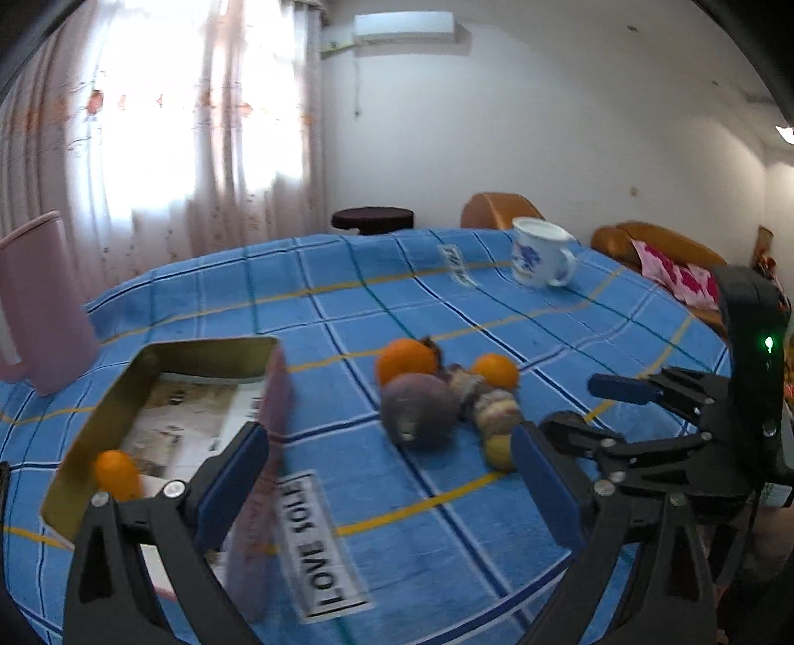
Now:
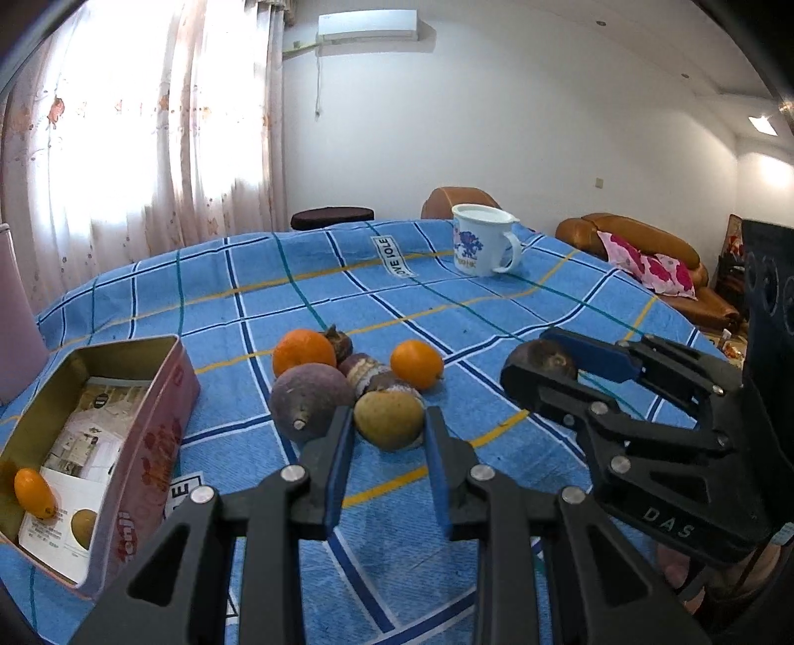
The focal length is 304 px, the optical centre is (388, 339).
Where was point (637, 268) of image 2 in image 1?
[669, 279]
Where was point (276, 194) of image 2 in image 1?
[316, 193]
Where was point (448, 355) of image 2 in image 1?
[523, 363]
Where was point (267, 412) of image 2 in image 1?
[371, 413]
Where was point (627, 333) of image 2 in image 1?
[666, 349]
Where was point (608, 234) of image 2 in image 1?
[642, 244]
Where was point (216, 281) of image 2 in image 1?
[288, 281]
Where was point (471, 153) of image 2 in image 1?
[509, 157]
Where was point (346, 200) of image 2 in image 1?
[386, 200]
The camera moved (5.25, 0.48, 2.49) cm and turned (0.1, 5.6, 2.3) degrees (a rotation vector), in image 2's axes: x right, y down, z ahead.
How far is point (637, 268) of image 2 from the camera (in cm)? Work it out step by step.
Same point in image 1: (669, 279)
Lens distortion: too large to triangulate
Estimated depth ≈ 156.9 cm
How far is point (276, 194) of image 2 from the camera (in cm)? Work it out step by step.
Same point in image 1: (316, 193)
Lens distortion: too large to triangulate
Estimated depth ≈ 209.4 cm
